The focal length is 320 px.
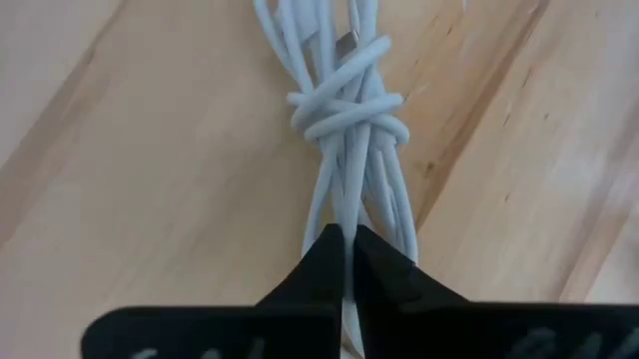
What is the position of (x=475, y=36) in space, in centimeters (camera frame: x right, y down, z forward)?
(6.7, -6.1, 13.4)

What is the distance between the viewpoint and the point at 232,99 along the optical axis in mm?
115

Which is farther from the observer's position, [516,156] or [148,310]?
[516,156]

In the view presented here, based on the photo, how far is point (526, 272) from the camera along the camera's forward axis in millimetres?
142

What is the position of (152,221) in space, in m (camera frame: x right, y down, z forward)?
(-0.056, 0.014, 0.111)

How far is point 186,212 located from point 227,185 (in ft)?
0.06

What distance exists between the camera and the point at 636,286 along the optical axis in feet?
0.51

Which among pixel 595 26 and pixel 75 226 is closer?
pixel 75 226

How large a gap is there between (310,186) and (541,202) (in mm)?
105

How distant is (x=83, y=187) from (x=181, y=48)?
57 millimetres

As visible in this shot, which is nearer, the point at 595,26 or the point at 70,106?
the point at 70,106

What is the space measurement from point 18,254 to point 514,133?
0.624 ft

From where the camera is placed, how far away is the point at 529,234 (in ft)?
0.47

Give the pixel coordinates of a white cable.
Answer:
(344, 111)

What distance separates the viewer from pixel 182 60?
111 mm

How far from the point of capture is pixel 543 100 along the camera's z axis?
5.59 inches

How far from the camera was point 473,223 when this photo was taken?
13.6 centimetres

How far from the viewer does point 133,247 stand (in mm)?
109
